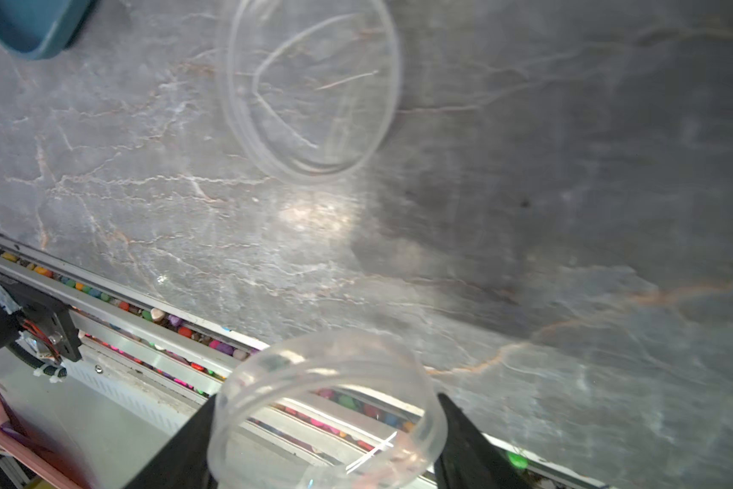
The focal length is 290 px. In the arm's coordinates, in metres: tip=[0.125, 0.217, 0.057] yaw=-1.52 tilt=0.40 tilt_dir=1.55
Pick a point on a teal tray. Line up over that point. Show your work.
Teal tray: pixel (35, 27)
Going straight down, the gripper lands at: (369, 318)
Offset right in the image ≈ -0.181 m
Offset up in the image ≈ 0.118 m
Image right, in the arm's axes = (cos(yaw), sin(yaw)) = (cos(-1.52), sin(-1.52)) = (0.051, -0.999)
Image up, in the arm's axes = (-sin(yaw), cos(yaw)) = (0.999, 0.051)
Move = offset right · image right + offset up · image up = -0.181 · (0.051, -0.999) + 0.118 · (0.999, 0.051) = (0.109, 0.187) m
Goal = tip + move = (0.125, 0.217) + (0.109, 0.187) = (0.234, 0.404) m
Length of the move = √(0.109² + 0.187²) = 0.216 m
Lined up before the move (within 0.02 m)? 0.216 ≥ 0.02, so no
